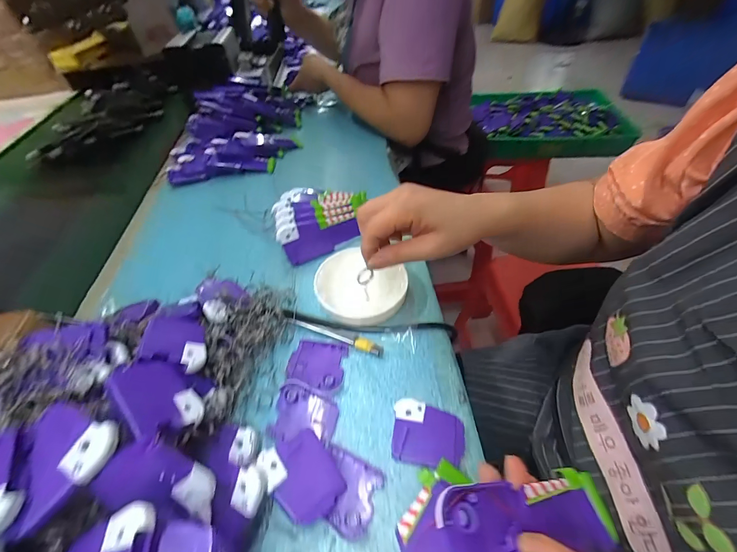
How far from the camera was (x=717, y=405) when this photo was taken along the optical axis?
0.184 m

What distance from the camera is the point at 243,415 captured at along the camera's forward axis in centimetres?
31.4

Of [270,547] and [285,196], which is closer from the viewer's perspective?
[270,547]

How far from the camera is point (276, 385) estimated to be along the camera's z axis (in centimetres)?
32.3

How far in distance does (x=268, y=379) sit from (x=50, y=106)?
1.047m

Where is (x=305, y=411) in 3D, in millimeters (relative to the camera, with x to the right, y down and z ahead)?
(-59, 128, 308)

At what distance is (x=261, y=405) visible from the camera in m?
0.317

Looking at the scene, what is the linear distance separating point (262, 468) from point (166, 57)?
840mm

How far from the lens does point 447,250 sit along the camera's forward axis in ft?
0.941

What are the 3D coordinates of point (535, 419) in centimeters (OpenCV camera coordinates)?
(18.9, 16.3, 37.0)

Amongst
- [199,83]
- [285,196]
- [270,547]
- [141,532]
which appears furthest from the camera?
[199,83]

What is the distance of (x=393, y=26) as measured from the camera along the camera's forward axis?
2.163 feet

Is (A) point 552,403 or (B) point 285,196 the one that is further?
(B) point 285,196

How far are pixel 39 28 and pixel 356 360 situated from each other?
1.369 m

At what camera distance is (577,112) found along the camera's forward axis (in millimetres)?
1146

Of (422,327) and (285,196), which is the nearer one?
(422,327)

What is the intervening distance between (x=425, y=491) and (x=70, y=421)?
24.7cm

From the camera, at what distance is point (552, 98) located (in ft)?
4.105

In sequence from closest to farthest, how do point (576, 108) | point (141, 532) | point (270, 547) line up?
1. point (141, 532)
2. point (270, 547)
3. point (576, 108)

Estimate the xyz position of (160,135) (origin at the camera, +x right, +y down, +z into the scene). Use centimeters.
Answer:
(-55.9, -37.8, 87.7)

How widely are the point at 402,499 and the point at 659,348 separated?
218mm

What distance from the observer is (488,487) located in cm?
18.5

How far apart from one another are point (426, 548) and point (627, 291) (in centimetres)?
24.9
